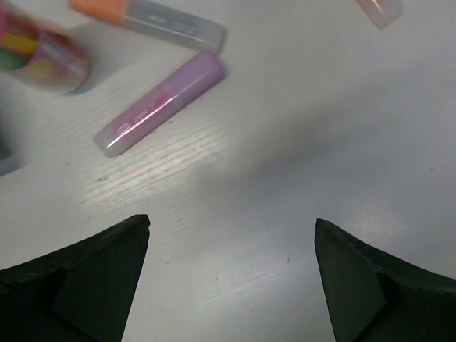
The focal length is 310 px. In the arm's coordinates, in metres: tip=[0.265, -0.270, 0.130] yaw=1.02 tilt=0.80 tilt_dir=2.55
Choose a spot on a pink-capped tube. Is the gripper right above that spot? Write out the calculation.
Pink-capped tube: at (383, 12)
Going straight down, the gripper lands at: (230, 197)
Error right in the image: about 0.123 m
Error up in the image: about 0.152 m
Image right, in the arm's axes = (cos(yaw), sin(yaw)) = (cos(1.02), sin(1.02)) = (0.523, 0.852)
Image up, in the arm's axes = (-sin(yaw), cos(yaw)) = (-0.852, 0.523)
Move = error right * image right + error up * image up = 0.123 * (0.523, 0.852) + 0.152 * (-0.852, 0.523) = (-0.065, 0.184) m
New position = tip + move = (0.265, -0.270) + (-0.065, 0.184) = (0.200, -0.086) m
Distance to move = sqrt((-0.065)^2 + 0.184^2) = 0.195 m
Lined up (within 0.02 m)? 0.195 >= 0.02, so no
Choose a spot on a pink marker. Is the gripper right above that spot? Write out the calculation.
Pink marker: at (203, 72)
Going straight down, the gripper lands at: (230, 197)
Error right in the image: about -0.021 m
Error up in the image: about 0.099 m
Image right, in the arm's axes = (cos(yaw), sin(yaw)) = (cos(1.02), sin(1.02)) = (0.523, 0.852)
Image up, in the arm's axes = (-sin(yaw), cos(yaw)) = (-0.852, 0.523)
Move = error right * image right + error up * image up = -0.021 * (0.523, 0.852) + 0.099 * (-0.852, 0.523) = (-0.095, 0.034) m
New position = tip + move = (0.265, -0.270) + (-0.095, 0.034) = (0.170, -0.236) m
Distance to move = sqrt((-0.095)^2 + 0.034^2) = 0.101 m
Lined up (within 0.02 m)? 0.101 >= 0.02, so no
